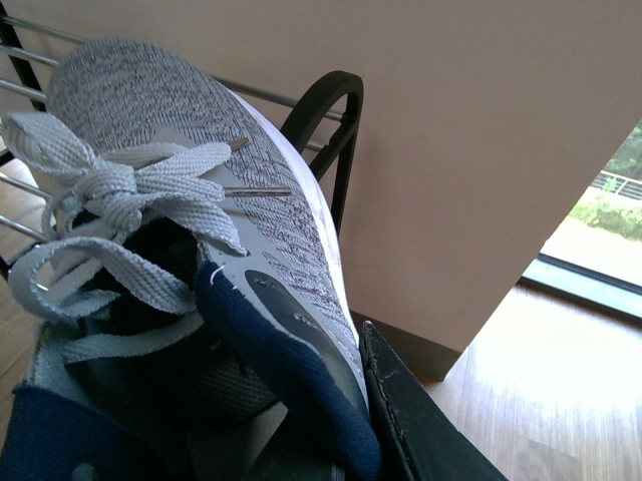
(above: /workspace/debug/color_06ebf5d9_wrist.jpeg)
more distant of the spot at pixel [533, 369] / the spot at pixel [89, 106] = the spot at pixel [533, 369]
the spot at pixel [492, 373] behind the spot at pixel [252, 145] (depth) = 0.651 meters
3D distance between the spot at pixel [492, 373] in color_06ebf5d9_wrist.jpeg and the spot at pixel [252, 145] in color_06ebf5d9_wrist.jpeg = 0.795 meters
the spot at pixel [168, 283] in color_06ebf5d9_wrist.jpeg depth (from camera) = 0.083 meters
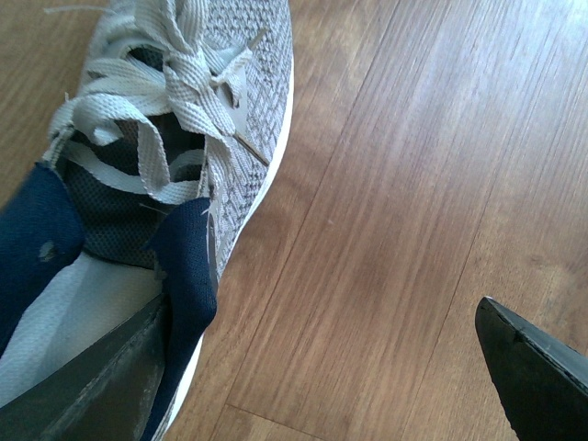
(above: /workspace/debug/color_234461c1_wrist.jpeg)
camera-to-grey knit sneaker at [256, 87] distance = 0.142 meters
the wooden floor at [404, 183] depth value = 0.226 meters
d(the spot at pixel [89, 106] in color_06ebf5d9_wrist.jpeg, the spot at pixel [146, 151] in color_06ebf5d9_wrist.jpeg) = 0.053 meters
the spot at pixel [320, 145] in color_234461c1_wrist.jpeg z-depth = 0.215 meters
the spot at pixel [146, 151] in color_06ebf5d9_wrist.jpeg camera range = 0.109 meters
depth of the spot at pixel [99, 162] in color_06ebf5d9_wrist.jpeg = 0.095 meters
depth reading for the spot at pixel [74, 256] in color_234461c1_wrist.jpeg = 0.101 meters
